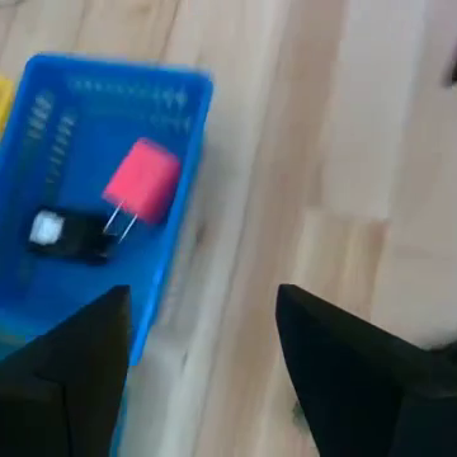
Which side of the image centre is crowded by the blue tray seen at (93, 105), right or left? -> Left
If I flick the blue tray seen at (93, 105) sideways toward whichever left-or-right border of the image is farthest, does it go right or left? -> Right
